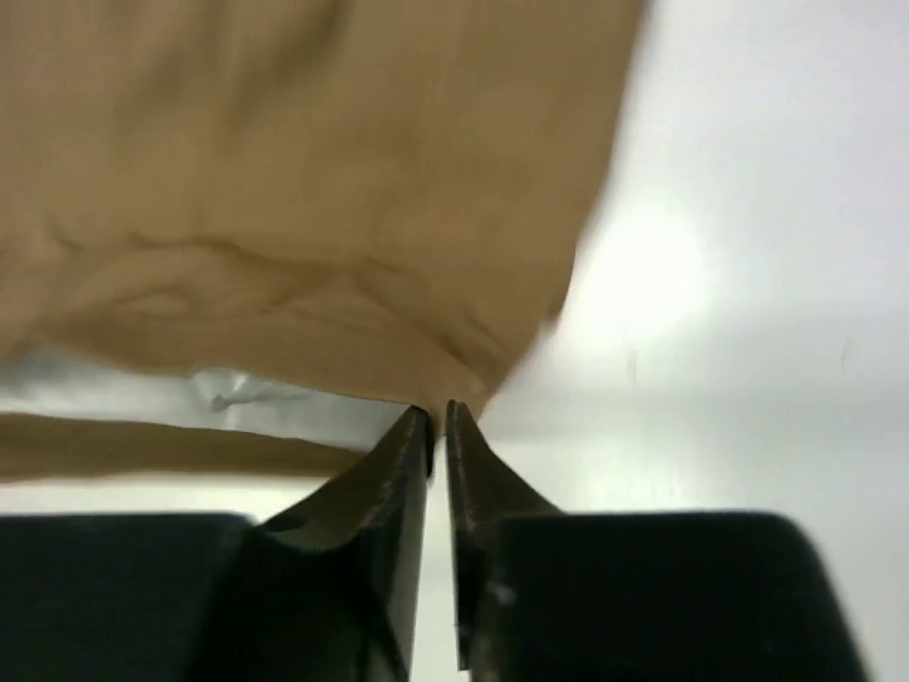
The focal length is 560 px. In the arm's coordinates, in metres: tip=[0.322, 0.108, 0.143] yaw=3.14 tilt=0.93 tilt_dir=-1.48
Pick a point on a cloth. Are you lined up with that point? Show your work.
Cloth: at (284, 215)
Spot straight below the gripper: (479, 398)
Gap right in the picture ~ -0.089 m
Gap up in the picture ~ 0.088 m
Picture right, in the arm's axes = (cos(yaw), sin(yaw)) = (cos(3.14), sin(3.14)) = (-1.000, 0.002)
Picture up, in the arm's axes = (-sin(yaw), cos(yaw)) = (-0.002, -1.000)
Move = gap right * picture right + gap up * picture up = -0.089 * (-1.000, 0.002) + 0.088 * (-0.002, -1.000) = (0.089, -0.088) m
Goal = tip + move = (0.322, 0.108) + (0.089, -0.088) = (0.411, 0.020) m
Distance to move = sqrt(0.089**2 + (-0.088)**2) = 0.125 m
Lined up (within 0.02 m)? 0.125 >= 0.02, so no
